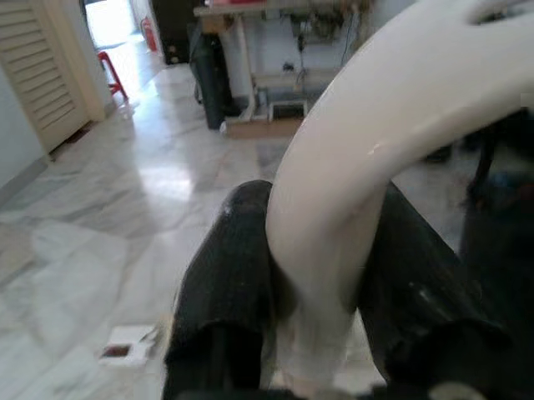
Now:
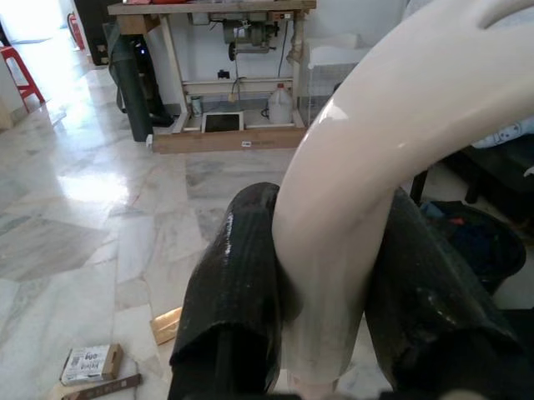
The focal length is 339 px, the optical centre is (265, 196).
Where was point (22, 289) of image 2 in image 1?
[132, 244]
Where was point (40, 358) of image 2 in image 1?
[154, 294]
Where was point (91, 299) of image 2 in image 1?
[187, 254]
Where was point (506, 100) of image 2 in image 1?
on the gripper
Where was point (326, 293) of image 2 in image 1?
on the gripper
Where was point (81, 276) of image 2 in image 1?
[177, 236]
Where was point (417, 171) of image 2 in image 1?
on the gripper
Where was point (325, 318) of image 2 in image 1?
on the gripper
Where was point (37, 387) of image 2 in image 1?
[154, 313]
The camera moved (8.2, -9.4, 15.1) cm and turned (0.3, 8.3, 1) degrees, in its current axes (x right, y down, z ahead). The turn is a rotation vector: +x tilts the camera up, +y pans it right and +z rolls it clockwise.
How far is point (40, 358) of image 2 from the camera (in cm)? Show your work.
In image 1: (154, 294)
Lens distortion: small
With the camera's turn undone = (154, 294) rotated by (-0.3, -8.3, -1) degrees = (98, 304)
Disparity in x = 98 - 40 = 58 px
Pixels from centre = 98 - 265 = -167 px
Depth = (focal length · move right - pixels from centre · move ahead) / disparity = (339 · 8.2 - (-167) · 15.1) / 58 = (2779.8 - (-2521.7)) / 58 = 5301.5 / 58 = 91.4 cm
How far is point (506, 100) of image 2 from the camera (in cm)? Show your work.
In image 1: it moves with the camera, so can't triangulate
Depth by eye ≈ 6.3 cm
